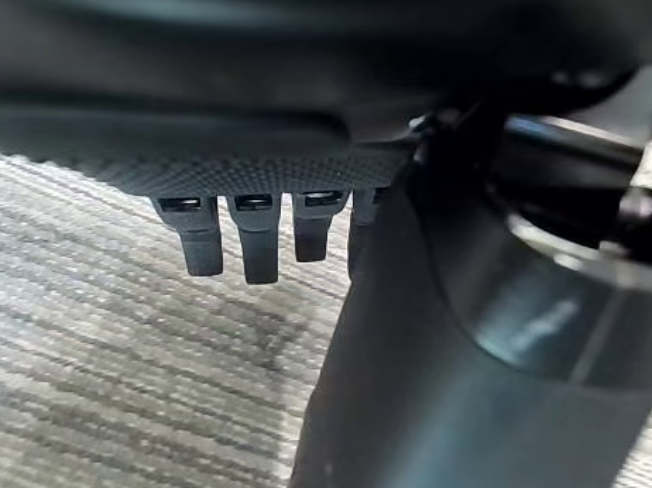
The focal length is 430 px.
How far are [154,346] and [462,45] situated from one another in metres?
0.169

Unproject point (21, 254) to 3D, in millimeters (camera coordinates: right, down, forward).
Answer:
(-125, 4, 170)

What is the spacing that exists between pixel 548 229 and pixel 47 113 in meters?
0.066

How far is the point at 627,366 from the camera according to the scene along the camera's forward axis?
0.170ft

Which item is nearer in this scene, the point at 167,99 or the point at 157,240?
the point at 167,99

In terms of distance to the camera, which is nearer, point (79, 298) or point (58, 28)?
point (58, 28)

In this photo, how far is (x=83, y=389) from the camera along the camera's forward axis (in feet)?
0.533

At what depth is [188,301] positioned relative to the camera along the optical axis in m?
0.190

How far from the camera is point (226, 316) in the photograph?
0.635 ft

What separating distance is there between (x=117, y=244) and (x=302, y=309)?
9.0cm

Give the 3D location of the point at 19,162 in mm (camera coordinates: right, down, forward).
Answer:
(-136, -36, 182)

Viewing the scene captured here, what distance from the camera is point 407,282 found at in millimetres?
64

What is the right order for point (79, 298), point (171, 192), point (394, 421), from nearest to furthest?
point (394, 421) → point (171, 192) → point (79, 298)

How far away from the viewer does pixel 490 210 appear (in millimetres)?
53

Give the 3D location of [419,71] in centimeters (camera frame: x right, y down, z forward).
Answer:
(1.1, -2.1, 5.3)

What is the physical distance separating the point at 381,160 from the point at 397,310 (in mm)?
27

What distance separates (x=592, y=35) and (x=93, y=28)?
53 millimetres

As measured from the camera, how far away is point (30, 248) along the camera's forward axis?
172 millimetres

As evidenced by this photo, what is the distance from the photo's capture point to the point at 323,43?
0.047 metres

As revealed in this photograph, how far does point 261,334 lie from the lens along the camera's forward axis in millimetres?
196

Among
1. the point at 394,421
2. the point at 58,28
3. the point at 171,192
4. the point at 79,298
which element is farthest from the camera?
the point at 79,298

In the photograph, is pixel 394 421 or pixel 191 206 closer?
pixel 394 421

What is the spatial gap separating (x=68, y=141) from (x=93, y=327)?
0.440 feet
